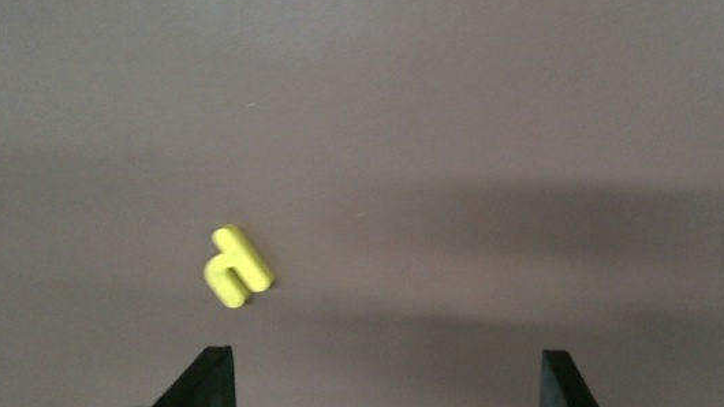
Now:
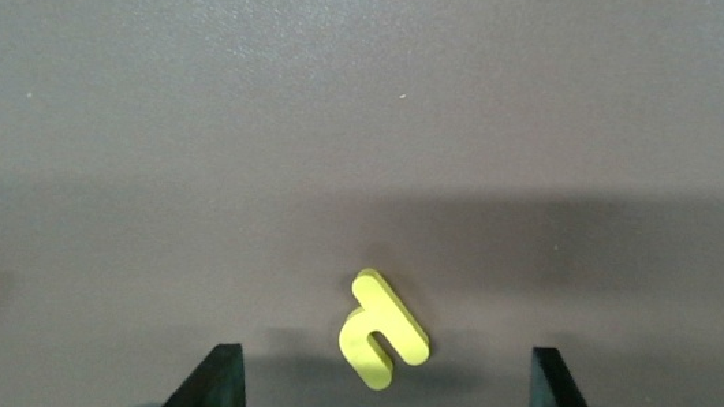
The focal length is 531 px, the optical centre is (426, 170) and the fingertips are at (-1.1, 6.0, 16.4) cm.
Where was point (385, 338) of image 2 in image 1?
[239, 272]
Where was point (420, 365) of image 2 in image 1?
[264, 291]
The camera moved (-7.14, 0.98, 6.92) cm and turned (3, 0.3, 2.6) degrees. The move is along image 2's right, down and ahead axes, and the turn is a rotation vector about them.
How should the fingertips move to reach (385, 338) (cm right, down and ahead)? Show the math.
In image 1: (239, 272)
Lens distortion: small
Corrected for the turn = (239, 272) rotated by (-3, -0.3, -2.6) degrees = (239, 310)
Shift in x = 239 - 385 = -146 px
Pixels from centre = 239 - 426 = -187 px
Depth = (focal length × move right - pixels from centre × move ahead) / shift = (531 × (-7.14) - (-187) × 6.92) / (-146) = (-3791.34 - (-1294.04)) / (-146) = -2497.3 / (-146) = 17.1 cm
Right of the camera = (x - centre x) × depth / focal length = (385 - 426) × 17.1 / 531 = -1.3 cm
Down from the camera = (y - centre y) × depth / focal length = (338 - 170) × 17.1 / 531 = 5.4 cm
Offset = (right, down, depth) - fingertips = (-1.3, 5.4, 17.1) - (-1.1, 6.0, 16.4) = (-0.2, -0.6, 0.7) cm
If I closed now, would that point be between the fingertips? maybe
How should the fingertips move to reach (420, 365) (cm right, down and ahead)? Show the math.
In image 1: (264, 291)
Lens distortion: small
Corrected for the turn = (264, 291) rotated by (-3, -0.3, -2.6) degrees = (265, 328)
Shift in x = 265 - 420 = -155 px
Pixels from centre = 265 - 426 = -161 px
Depth = (focal length × move right - pixels from centre × move ahead) / shift = (531 × (-7.14) - (-161) × 6.92) / (-155) = (-3791.34 - (-1114.12)) / (-155) = -2677.22 / (-155) = 17.3 cm
Right of the camera = (x - centre x) × depth / focal length = (420 - 426) × 17.3 / 531 = -0.2 cm
Down from the camera = (y - centre y) × depth / focal length = (365 - 170) × 17.3 / 531 = 6.4 cm
Offset = (right, down, depth) - fingertips = (-0.2, 6.4, 17.3) - (-1.1, 6.0, 16.4) = (0.9, 0.4, 0.9) cm
If I closed now, would that point be between the fingertips? maybe
